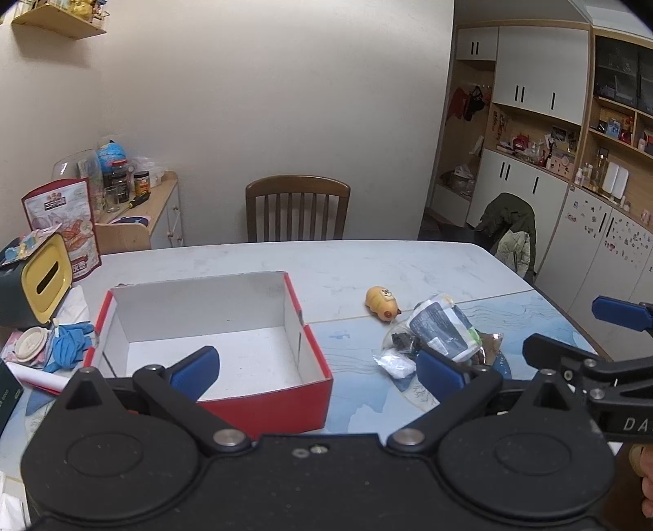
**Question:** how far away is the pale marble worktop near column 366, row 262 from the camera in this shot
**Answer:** The camera is 71.9 centimeters from the pale marble worktop near column 366, row 262.

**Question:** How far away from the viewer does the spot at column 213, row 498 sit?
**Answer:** I'd estimate 4.2 centimeters.

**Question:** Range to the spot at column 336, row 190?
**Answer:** I'd say 125.6 centimeters.

